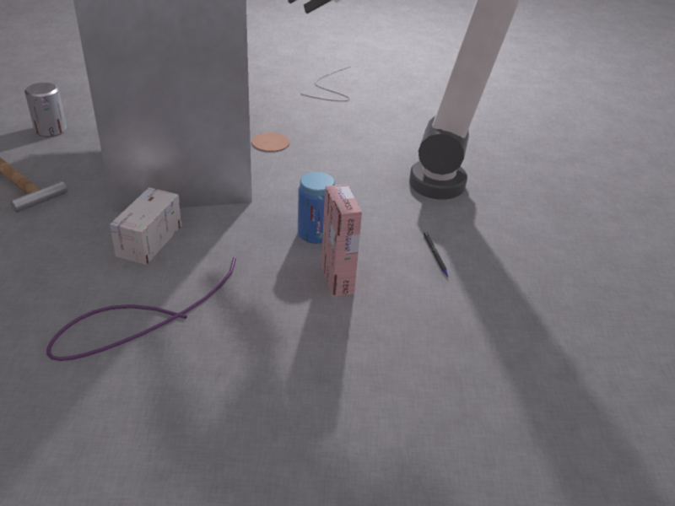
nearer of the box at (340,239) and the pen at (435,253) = box
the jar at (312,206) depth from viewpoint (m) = 1.26
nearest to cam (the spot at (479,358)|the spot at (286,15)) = spot at (479,358)
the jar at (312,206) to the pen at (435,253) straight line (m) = 0.26
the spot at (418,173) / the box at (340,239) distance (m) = 0.44
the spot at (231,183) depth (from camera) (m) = 1.38
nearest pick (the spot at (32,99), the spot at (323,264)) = spot at (323,264)
